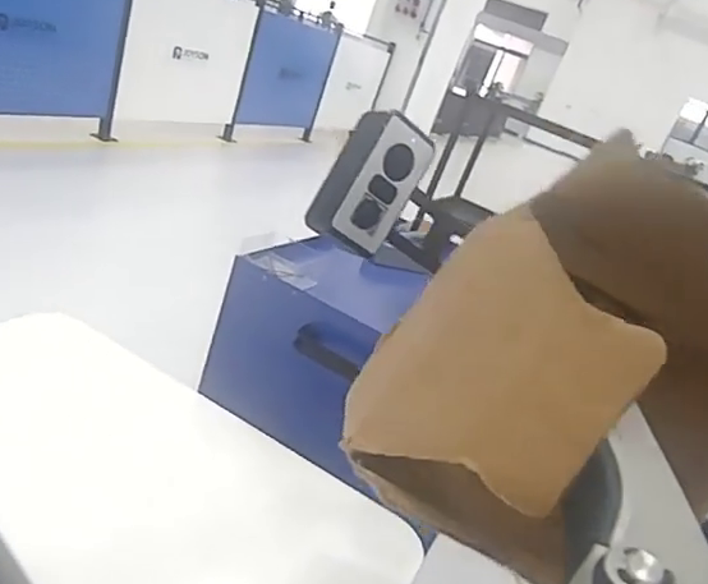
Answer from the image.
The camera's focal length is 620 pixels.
depth check: the spot at pixel (x=257, y=137) vs the spot at pixel (x=456, y=349), which is farther
Answer:
spot at pixel (x=257, y=137)
how far away is the spot at pixel (x=378, y=60) from the camera in this shot
[meters] Just the number.
Answer:
6.63
Tell me the distance from the viewpoint to the spot at pixel (x=97, y=453). [meters] Just the number.
Answer:
0.60
From where the camera is, is the spot at pixel (x=569, y=63) the more distant one compared to the spot at pixel (x=132, y=297)?
Answer:
yes
